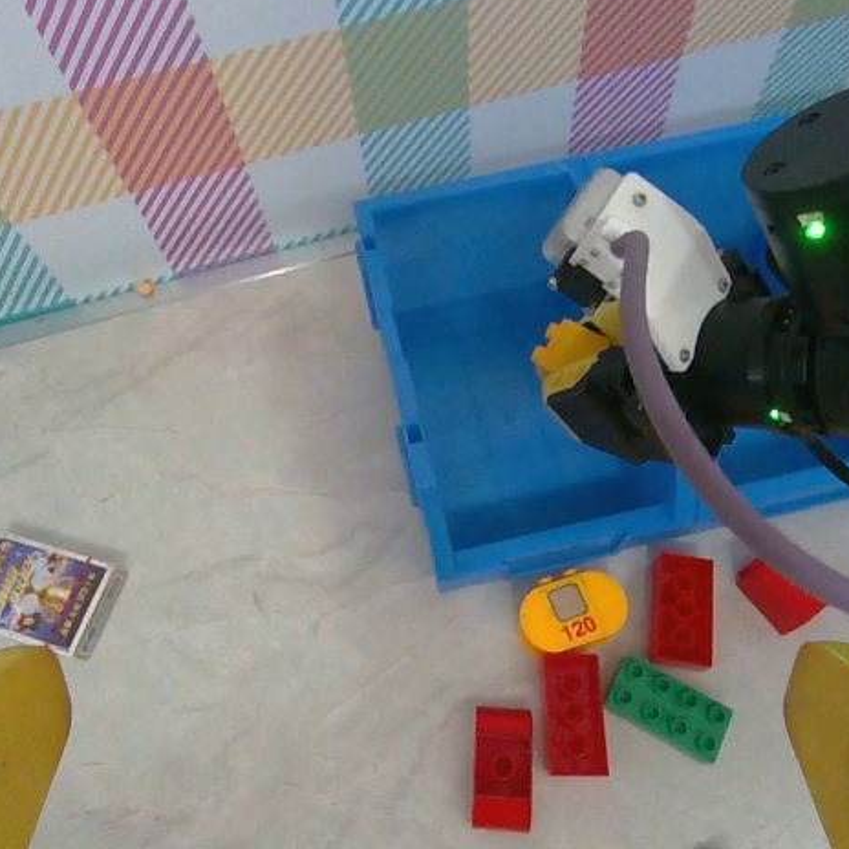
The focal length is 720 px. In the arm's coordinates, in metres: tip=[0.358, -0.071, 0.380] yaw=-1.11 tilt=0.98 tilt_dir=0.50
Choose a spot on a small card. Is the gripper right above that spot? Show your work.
Small card: at (37, 591)
Going straight down, the gripper lands at: (458, 794)
Error right in the picture ≈ -0.265 m
Error up in the picture ≈ 0.115 m
Picture right, in the arm's axes = (cos(yaw), sin(yaw)) = (cos(-1.11), sin(-1.11)) = (0.445, -0.896)
Picture up, in the arm's axes = (-sin(yaw), cos(yaw)) = (0.896, 0.445)
Move = error right × picture right + error up × picture up = -0.265 × (0.445, -0.896) + 0.115 × (0.896, 0.445) = (-0.015, 0.289) m
New position = tip + move = (0.358, -0.071) + (-0.015, 0.289) = (0.343, 0.218) m
Length of the move = √((-0.015)² + 0.289²) = 0.289 m
Lined up (within 0.02 m)? 0.289 ≥ 0.02, so no
